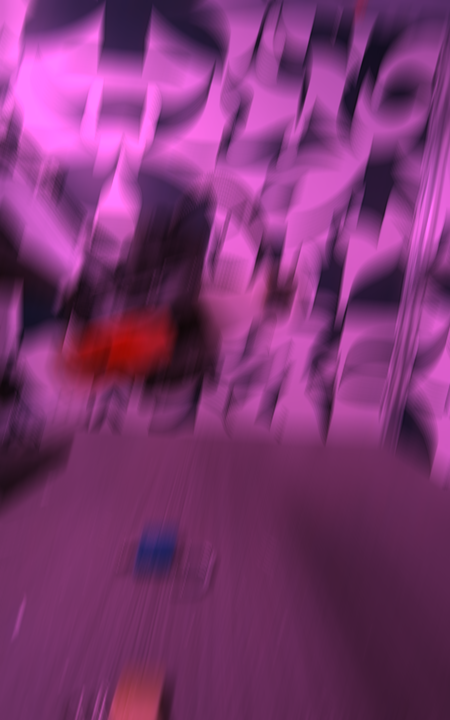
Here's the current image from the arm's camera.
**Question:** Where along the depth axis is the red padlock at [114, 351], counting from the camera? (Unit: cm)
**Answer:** 14.0

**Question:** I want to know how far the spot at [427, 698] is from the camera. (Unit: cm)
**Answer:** 20.8

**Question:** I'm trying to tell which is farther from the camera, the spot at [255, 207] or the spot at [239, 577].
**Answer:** spot at [255, 207]

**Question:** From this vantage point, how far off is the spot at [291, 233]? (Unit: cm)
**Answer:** 78.0

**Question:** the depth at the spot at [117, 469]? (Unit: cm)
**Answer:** 51.1

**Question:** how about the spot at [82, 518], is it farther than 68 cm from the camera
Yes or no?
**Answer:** No

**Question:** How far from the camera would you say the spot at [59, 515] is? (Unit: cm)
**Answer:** 38.3

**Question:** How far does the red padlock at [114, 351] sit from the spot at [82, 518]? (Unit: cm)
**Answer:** 32.9

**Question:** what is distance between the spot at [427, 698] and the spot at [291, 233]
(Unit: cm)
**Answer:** 78.6

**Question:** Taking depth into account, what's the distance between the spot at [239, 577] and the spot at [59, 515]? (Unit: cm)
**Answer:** 21.6

